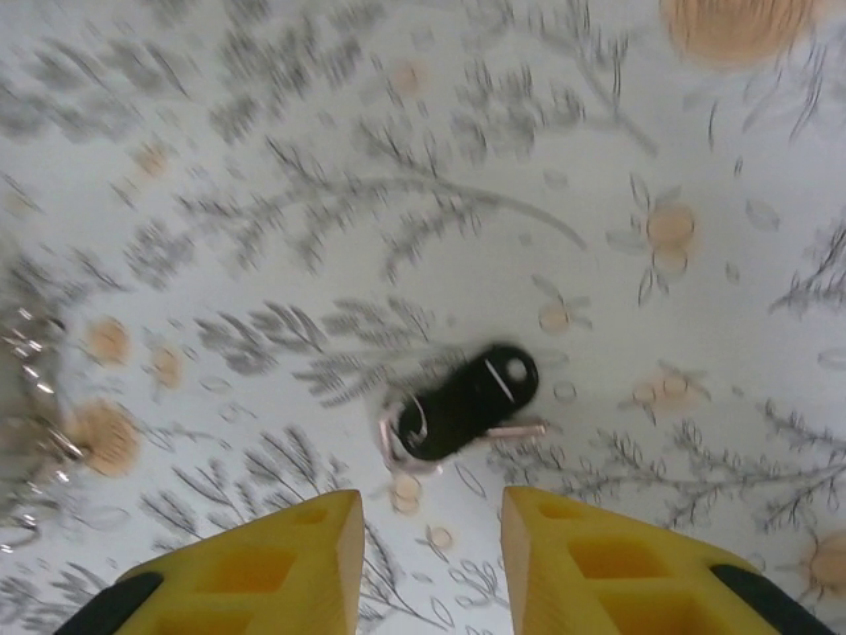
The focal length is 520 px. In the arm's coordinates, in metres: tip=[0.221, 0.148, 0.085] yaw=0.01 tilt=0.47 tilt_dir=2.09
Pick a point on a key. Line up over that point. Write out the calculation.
Key: pixel (459, 394)
Where the gripper would land: (483, 426)
Gap right in the image ≈ -0.008 m
Gap up in the image ≈ 0.009 m
Image right, in the arm's axes = (cos(yaw), sin(yaw)) = (cos(0.01), sin(0.01)) = (1.000, 0.010)
Image up, in the arm's axes = (-sin(yaw), cos(yaw)) = (-0.010, 1.000)
Move = gap right × image right + gap up × image up = -0.008 × (1.000, 0.010) + 0.009 × (-0.010, 1.000) = (-0.008, 0.009) m
New position = tip + move = (0.221, 0.148) + (-0.008, 0.009) = (0.213, 0.157) m
Distance to move = √((-0.008)² + 0.009²) = 0.012 m
Already lined up (within 0.02 m)? 0.012 < 0.02, so yes
